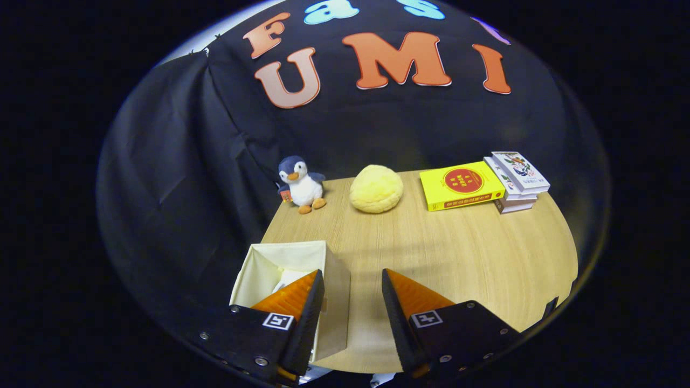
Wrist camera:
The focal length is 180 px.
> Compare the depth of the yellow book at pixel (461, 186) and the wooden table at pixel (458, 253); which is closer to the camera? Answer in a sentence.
Measured from the camera, the closer of the yellow book at pixel (461, 186) and the wooden table at pixel (458, 253) is the wooden table.
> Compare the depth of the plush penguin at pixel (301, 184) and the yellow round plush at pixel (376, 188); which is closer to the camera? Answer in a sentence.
Measured from the camera, the closer of the plush penguin at pixel (301, 184) and the yellow round plush at pixel (376, 188) is the yellow round plush.
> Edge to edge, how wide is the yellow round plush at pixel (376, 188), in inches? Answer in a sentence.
Edge to edge, the yellow round plush at pixel (376, 188) spans 6.1 in.
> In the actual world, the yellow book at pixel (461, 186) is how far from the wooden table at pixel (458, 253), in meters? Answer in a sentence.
A straight line from the yellow book at pixel (461, 186) to the wooden table at pixel (458, 253) would be 0.241 m long.
